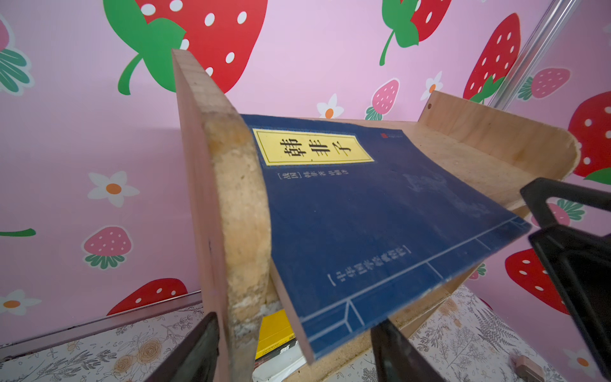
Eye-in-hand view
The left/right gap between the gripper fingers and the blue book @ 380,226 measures 45 millimetres to the right.
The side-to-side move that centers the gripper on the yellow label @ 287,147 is 5 millimetres to the left.
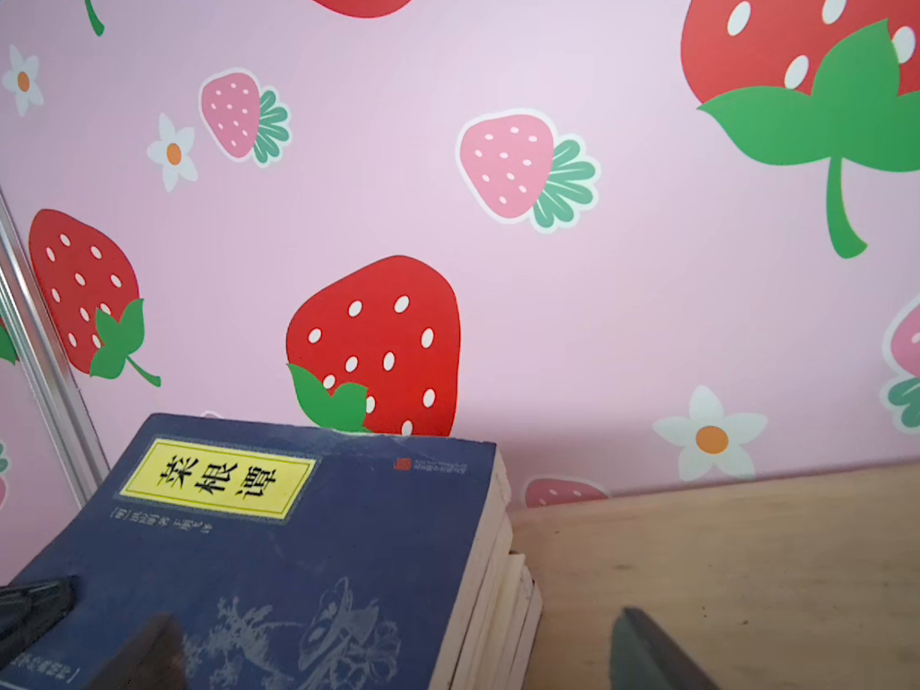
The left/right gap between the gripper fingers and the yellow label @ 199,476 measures 86 millimetres to the left.
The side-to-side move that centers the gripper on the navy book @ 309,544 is 31 millimetres to the left.
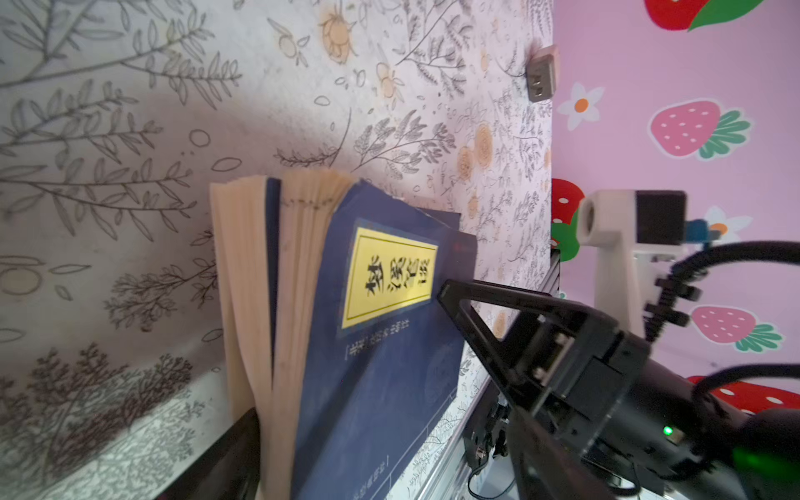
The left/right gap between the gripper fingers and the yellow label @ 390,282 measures 2 millimetres to the right.
